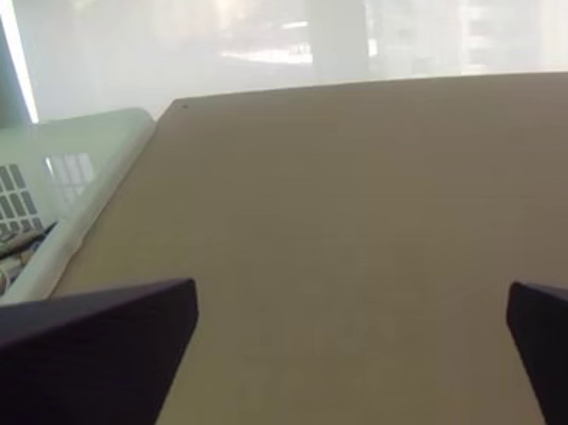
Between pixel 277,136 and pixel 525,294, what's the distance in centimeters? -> 40.2
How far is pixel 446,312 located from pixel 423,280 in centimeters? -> 3.0
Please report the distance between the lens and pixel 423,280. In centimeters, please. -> 30.0
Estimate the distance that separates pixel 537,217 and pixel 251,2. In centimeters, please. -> 55.3
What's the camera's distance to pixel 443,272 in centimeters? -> 30.1
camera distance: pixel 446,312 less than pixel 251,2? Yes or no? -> Yes.
